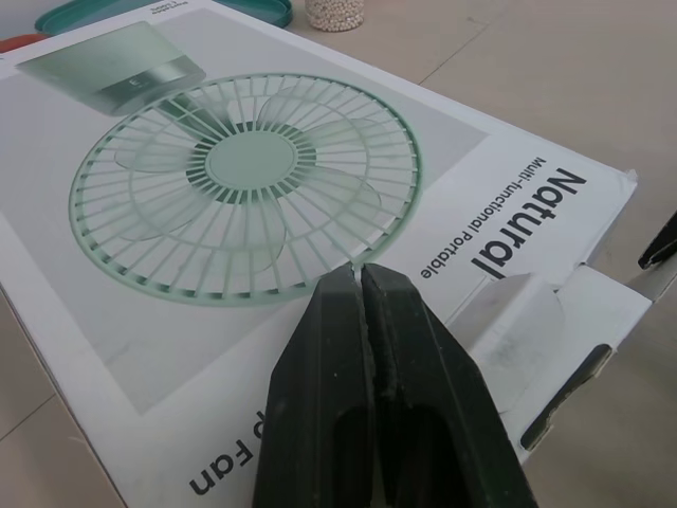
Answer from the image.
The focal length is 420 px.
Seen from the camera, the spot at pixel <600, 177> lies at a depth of 124 mm.
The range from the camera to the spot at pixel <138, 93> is 158 mm.
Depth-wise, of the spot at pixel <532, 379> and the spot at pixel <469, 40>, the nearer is the spot at pixel <532, 379>.
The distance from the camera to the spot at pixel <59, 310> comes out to 99 mm.
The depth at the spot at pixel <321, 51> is 174 mm.
